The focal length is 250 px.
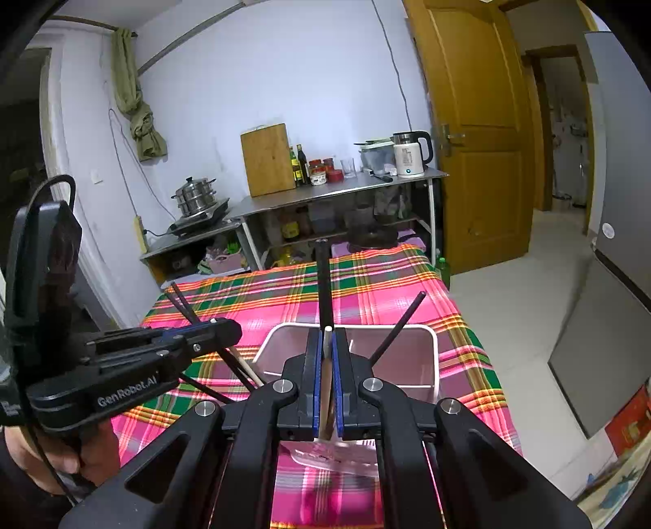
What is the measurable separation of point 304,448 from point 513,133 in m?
1.824

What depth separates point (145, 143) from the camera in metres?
1.223

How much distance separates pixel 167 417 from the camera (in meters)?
0.295

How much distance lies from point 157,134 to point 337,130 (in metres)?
1.272

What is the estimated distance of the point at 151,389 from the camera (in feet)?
0.255

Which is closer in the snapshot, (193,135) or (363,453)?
(363,453)

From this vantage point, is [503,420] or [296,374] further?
[503,420]

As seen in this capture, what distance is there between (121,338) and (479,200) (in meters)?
1.668

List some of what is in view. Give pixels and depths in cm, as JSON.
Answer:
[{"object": "white divided bin", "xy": [431, 358], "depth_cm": 17.2}, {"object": "plaid-covered table", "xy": [366, 293], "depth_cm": 47.0}]

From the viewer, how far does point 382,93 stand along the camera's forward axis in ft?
4.181

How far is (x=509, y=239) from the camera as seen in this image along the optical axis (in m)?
1.432

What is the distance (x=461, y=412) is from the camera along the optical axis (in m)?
0.061

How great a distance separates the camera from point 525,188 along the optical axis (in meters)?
1.244

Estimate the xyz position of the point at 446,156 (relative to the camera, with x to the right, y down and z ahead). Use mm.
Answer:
(673, -643, 1150)

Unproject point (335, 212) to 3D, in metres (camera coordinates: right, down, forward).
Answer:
(0.079, -0.384, 1.559)

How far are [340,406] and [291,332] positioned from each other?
168 millimetres

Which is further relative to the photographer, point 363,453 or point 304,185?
point 304,185

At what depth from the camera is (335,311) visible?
0.446 metres
